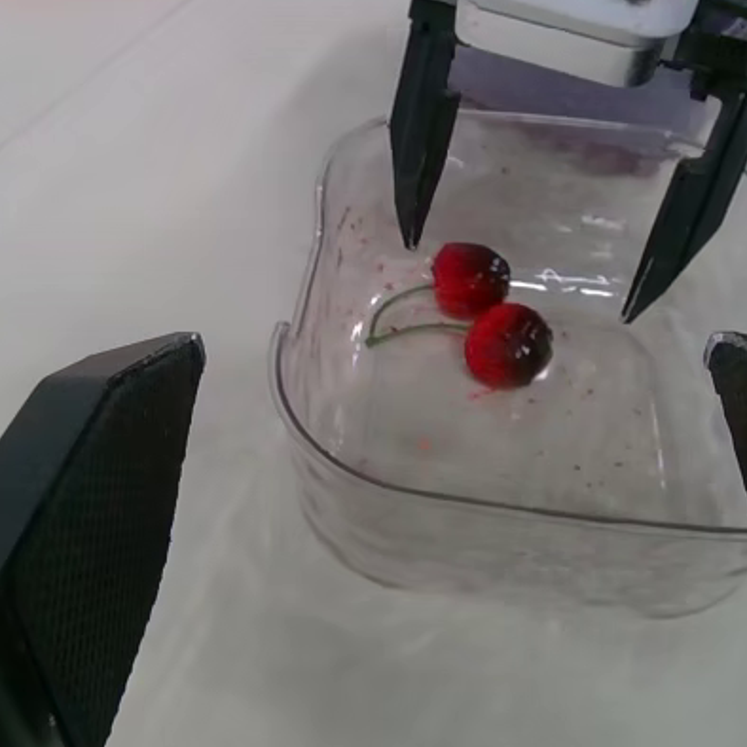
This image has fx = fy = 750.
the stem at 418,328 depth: 29.0 centimetres
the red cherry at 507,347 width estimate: 3.2 centimetres
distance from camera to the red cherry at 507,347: 26.5 centimetres
